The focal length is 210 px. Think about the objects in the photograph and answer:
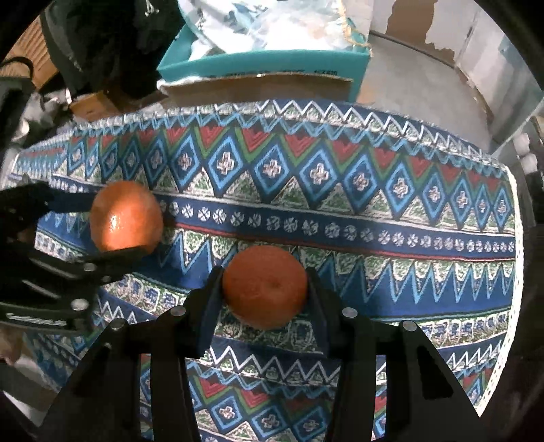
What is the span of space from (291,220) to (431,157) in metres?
0.140

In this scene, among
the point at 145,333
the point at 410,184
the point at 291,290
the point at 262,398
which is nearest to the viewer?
the point at 145,333

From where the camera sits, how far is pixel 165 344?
53mm

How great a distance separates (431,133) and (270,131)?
152mm

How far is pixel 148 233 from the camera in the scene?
13.3 cm

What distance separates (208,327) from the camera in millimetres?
75

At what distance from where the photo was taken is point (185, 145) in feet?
0.526

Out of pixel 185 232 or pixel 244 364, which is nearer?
pixel 244 364

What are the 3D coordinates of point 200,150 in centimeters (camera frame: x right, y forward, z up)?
(-5.1, 15.8, 5.6)

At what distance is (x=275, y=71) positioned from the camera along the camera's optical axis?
26.7 cm

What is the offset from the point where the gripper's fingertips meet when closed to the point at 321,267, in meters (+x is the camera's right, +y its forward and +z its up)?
(0.041, 0.015, 0.003)

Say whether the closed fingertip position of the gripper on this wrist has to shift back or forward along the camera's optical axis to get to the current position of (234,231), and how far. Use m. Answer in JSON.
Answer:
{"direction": "forward", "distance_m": 0.029}

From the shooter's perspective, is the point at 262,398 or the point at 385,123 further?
the point at 385,123

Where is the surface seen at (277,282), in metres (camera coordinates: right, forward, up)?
(0.006, 0.088, -0.027)

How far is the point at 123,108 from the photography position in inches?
24.83

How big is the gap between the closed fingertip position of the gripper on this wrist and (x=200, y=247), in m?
0.060

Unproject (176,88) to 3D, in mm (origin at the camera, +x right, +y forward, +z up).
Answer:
(-155, 301, 237)

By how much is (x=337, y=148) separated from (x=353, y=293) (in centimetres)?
11.2

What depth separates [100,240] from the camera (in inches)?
4.61

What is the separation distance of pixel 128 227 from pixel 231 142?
10.0 cm

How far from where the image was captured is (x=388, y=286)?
13.3cm

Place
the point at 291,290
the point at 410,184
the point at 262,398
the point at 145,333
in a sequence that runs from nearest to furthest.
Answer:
the point at 145,333 < the point at 291,290 < the point at 262,398 < the point at 410,184

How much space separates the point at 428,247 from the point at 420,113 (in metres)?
0.832

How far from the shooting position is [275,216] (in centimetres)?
15.6

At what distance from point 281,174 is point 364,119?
0.286 feet

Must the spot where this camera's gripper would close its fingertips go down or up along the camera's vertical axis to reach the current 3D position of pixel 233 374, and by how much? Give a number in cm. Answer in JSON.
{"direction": "down", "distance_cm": 8.3}
